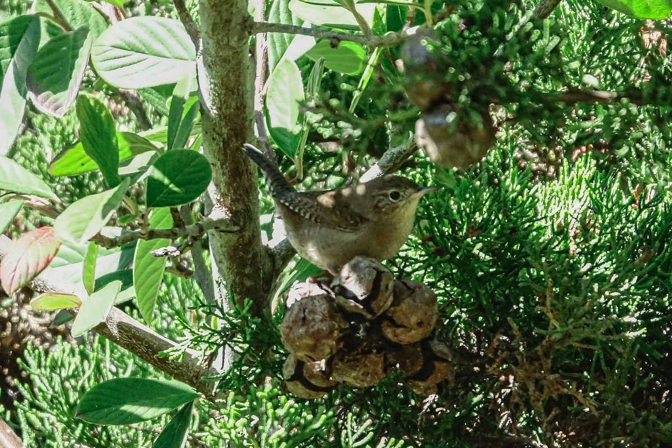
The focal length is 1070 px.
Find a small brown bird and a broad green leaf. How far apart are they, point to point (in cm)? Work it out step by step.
Small brown bird: at (344, 216), depth ≈ 64.7 cm
Broad green leaf: at (131, 401), depth ≈ 55.5 cm
Difference in the image plane ≈ 14.6 cm
Depth difference = 64.7 - 55.5 = 9.2 cm
Distance = √(difference in the image plane² + depth difference²) = √(14.6² + 9.2²) = 17.3 cm
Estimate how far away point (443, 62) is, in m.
0.457
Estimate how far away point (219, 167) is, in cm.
54.6
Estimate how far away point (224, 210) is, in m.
0.552
